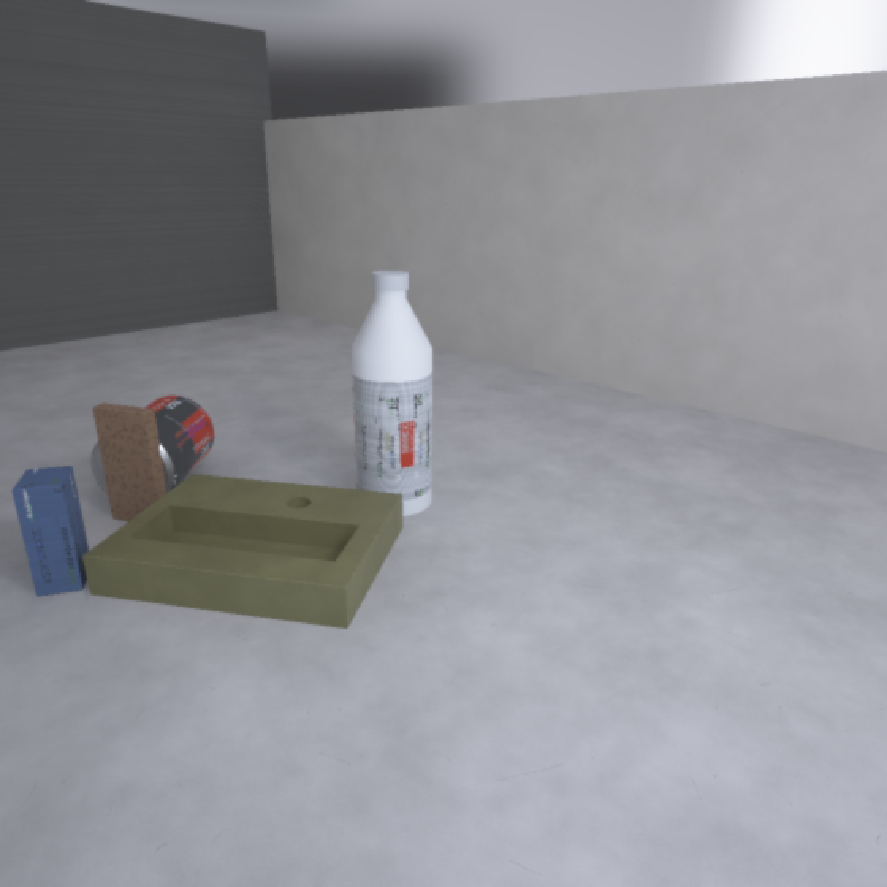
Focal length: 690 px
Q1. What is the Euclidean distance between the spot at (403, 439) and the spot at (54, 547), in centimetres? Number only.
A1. 26.9

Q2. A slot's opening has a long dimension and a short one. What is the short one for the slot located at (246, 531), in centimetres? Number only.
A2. 5.4

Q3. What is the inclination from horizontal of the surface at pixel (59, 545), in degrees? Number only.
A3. 90

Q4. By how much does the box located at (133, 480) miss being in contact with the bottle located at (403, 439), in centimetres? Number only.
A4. 16.1

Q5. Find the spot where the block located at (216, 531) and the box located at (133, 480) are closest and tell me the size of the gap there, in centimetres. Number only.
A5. 0.7

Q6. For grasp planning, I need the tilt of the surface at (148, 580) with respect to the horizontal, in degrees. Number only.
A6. 90

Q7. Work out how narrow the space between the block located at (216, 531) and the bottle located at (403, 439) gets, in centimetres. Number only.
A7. 1.6

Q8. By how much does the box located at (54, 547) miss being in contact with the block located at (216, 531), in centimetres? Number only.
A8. 0.8

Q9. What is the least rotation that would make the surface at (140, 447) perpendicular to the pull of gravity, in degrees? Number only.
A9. 89

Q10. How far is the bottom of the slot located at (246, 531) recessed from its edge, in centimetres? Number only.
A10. 2.3

